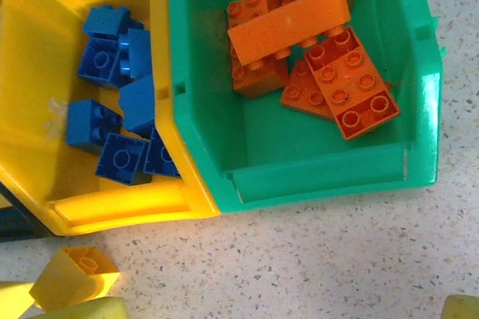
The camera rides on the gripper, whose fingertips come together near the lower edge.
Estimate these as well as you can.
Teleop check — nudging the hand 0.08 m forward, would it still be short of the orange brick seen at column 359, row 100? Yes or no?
yes

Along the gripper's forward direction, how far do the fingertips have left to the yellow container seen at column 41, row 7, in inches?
That'd be 7.6 in.

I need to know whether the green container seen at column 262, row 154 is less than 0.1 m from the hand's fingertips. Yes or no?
no

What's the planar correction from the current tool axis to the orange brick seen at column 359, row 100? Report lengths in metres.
The sideways and vertical offset from the gripper's axis to the orange brick seen at column 359, row 100 is 0.042 m to the right and 0.030 m up.

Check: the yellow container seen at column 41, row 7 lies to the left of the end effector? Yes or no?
yes

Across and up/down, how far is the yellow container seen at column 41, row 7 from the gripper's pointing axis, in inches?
Shift 6.4 in to the left and 3.0 in up.

